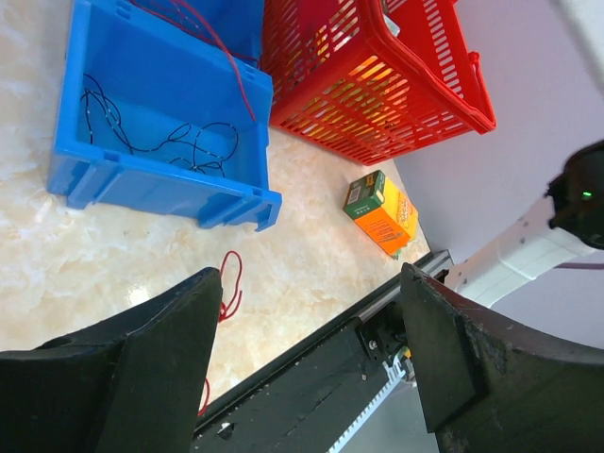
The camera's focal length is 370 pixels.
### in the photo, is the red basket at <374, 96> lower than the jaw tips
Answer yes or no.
No.

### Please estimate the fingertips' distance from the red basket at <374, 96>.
40.9 cm.

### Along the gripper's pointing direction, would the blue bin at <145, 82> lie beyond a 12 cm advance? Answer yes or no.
Yes.

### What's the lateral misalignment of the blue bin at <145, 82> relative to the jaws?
17.8 cm to the left.

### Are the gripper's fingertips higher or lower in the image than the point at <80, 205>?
Lower.

